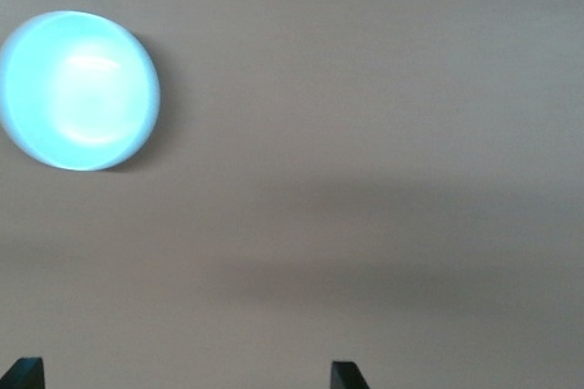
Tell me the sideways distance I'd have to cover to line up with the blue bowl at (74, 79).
Best guess: 11.3 cm to the left.
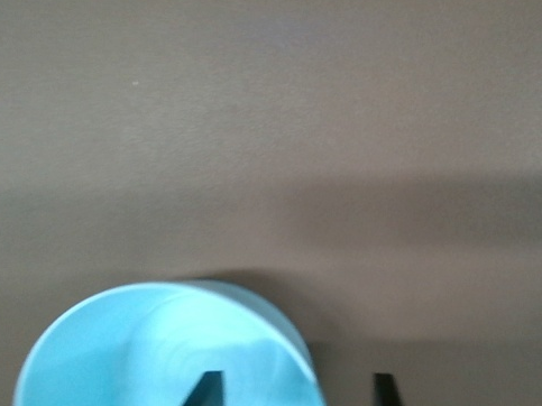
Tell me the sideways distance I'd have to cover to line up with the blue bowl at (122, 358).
Best guess: 8.1 cm to the left.
